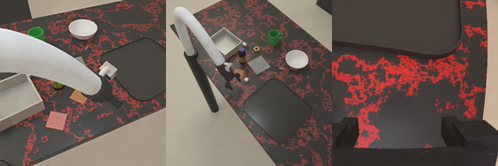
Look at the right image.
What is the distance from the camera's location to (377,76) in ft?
0.642

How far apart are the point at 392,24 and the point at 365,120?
4.88 inches

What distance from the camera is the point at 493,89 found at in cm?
126.7

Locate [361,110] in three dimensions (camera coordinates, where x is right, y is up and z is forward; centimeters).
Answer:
(-5.3, -2.8, 17.8)

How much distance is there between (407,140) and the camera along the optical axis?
17.1 centimetres

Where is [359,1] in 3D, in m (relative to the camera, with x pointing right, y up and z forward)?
(-0.079, 0.119, 0.239)

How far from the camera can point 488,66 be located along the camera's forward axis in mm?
1343

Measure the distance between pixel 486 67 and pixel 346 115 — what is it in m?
0.171

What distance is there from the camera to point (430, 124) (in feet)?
0.592

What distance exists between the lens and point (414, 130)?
176mm

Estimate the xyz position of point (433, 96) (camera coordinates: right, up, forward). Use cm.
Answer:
(2.0, -1.4, 19.3)

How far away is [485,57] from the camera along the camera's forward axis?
0.224 meters

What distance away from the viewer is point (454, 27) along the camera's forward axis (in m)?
0.234

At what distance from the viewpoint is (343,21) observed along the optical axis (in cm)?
22.0
